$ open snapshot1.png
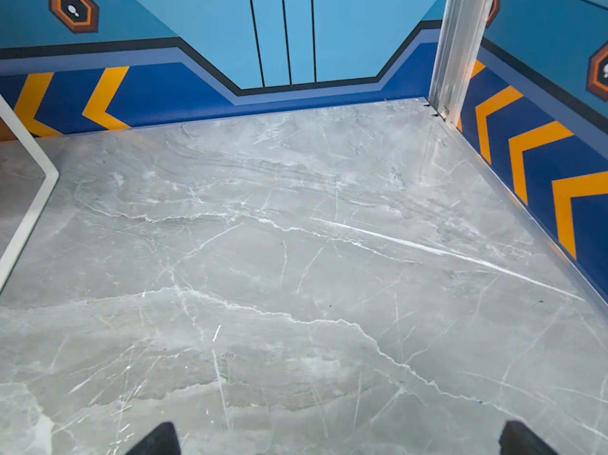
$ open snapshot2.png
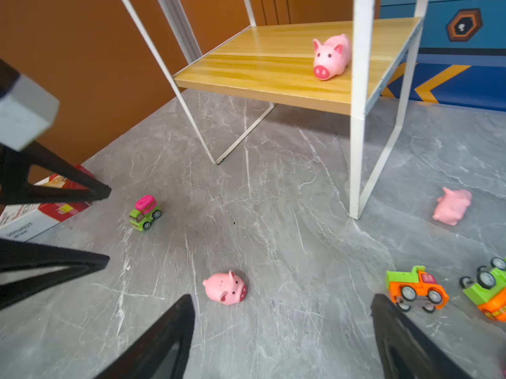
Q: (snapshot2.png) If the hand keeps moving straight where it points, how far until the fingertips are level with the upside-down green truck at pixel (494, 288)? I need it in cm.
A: Roughly 7.0 centimeters ahead of the tips.
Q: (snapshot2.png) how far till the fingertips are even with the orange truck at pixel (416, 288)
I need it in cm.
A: About 7.7 centimeters, forward only.
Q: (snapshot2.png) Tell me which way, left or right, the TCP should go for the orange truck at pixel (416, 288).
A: That's right.
